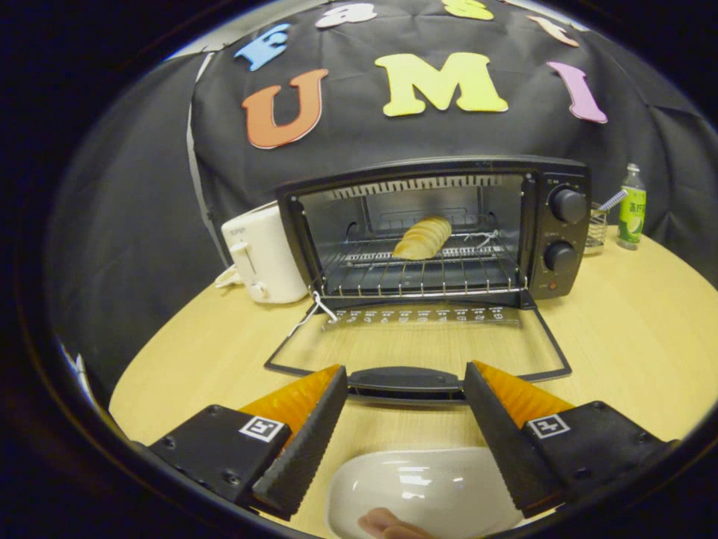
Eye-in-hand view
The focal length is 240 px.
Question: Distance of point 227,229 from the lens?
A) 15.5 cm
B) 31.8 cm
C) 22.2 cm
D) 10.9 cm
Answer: B) 31.8 cm

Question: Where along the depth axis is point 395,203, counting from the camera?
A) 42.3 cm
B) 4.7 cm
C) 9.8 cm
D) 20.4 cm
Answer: A) 42.3 cm

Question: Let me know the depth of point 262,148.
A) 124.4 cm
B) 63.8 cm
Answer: B) 63.8 cm

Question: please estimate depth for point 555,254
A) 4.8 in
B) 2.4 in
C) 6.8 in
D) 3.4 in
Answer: C) 6.8 in

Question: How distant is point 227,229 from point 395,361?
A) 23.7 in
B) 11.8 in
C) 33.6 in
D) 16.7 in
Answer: B) 11.8 in

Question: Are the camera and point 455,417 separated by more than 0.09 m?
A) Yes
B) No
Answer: A) Yes

